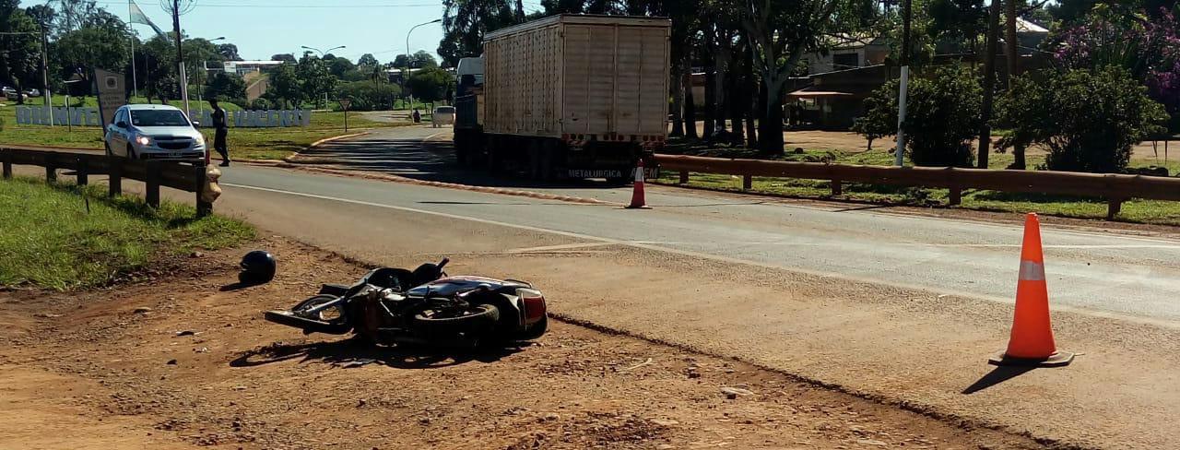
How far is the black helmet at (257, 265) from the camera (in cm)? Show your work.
Endpoints: (239, 266), (277, 266)
Physical span ≈ 36.1 cm
Span in the image = 277 - 239 = 38 px
Focal length ≈ 1120 px
Depth = focal length · physical span / span in the image = 1120 · 36.1 / 38 = 1064.0 cm
